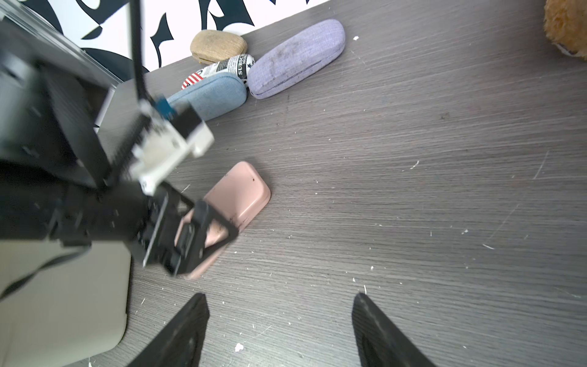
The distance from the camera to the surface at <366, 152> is 10 inches.
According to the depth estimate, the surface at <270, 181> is 11 inches from the camera.
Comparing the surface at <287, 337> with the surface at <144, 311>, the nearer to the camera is the surface at <287, 337>.
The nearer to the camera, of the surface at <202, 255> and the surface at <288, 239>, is the surface at <202, 255>.
